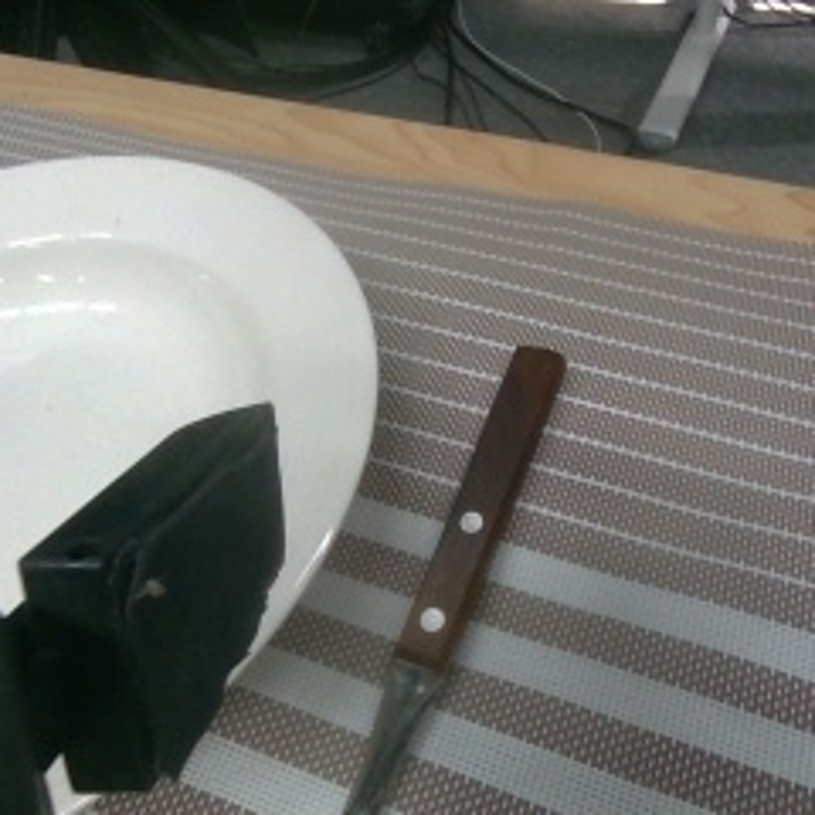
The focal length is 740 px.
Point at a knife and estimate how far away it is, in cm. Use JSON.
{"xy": [517, 415], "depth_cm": 20.9}
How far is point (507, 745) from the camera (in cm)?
16.6
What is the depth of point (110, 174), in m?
0.240
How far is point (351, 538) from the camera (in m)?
0.199
